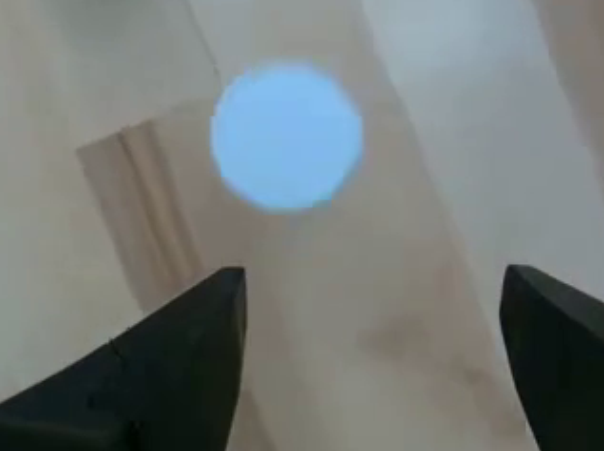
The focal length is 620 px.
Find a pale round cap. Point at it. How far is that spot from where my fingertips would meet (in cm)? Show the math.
Where the fingertips would meet: pixel (383, 297), depth ≈ 10.9 cm
Pale round cap: pixel (288, 134), depth ≈ 10.9 cm
Ahead = object depth - fingertip depth = 10.9 - 10.9 = 0.0 cm
Right of the fingertips ≈ -1.7 cm
Down from the fingertips ≈ -2.9 cm
Total distance = √(ahead² + right² + down²) = √(0.0² + (-1.7)² + (-2.9)²) = 3.4 cm
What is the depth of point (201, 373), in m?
0.076
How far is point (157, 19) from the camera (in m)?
0.169
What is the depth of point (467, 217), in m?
0.171
